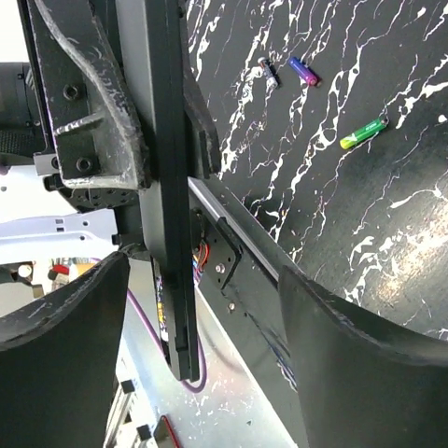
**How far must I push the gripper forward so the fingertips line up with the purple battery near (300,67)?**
29.8 cm

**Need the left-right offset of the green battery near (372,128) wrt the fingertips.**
right 15.1 cm

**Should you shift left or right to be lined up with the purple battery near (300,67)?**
right

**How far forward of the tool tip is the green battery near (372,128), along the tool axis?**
19.4 cm

